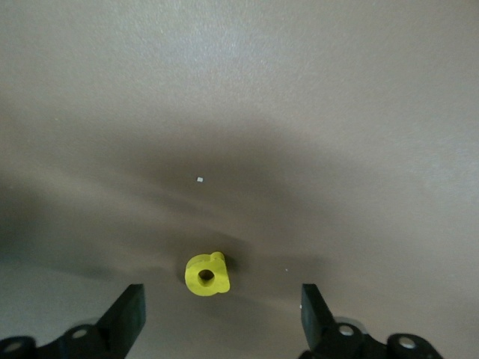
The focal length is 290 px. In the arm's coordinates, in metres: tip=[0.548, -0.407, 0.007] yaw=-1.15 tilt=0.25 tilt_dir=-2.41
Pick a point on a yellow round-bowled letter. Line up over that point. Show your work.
Yellow round-bowled letter: pixel (206, 274)
Spot straight below the gripper: (223, 281)
Offset right in the picture ≈ -0.010 m
Offset up in the picture ≈ 0.002 m
Picture right, in the arm's axes = (cos(yaw), sin(yaw)) = (cos(-1.15), sin(-1.15)) = (0.408, -0.913)
Picture up, in the arm's axes = (-sin(yaw), cos(yaw)) = (0.913, 0.408)
Move = offset right · picture right + offset up · picture up = -0.010 · (0.408, -0.913) + 0.002 · (0.913, 0.408) = (-0.002, 0.010) m
Target = tip + move = (0.548, -0.407) + (-0.002, 0.010) = (0.546, -0.397) m
Length of the move = √((-0.002)² + 0.010²) = 0.010 m
Lined up before the move (within 0.02 m)? 0.010 < 0.02, so yes
